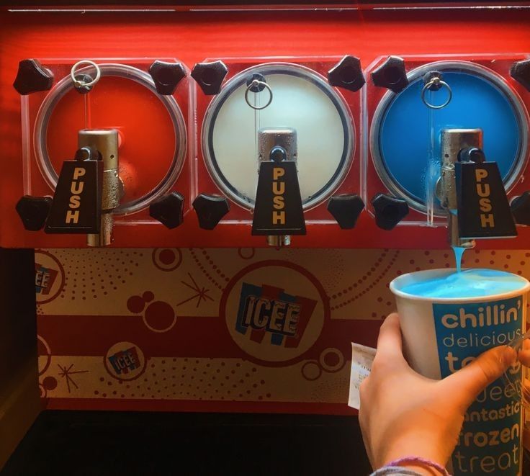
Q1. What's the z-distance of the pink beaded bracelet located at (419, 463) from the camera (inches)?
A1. 29.5

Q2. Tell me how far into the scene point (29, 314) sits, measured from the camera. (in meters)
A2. 1.169

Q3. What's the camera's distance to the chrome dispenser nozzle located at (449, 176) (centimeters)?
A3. 86.5

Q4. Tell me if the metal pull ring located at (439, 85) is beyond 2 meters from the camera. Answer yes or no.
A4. no

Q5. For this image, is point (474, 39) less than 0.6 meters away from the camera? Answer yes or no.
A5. no

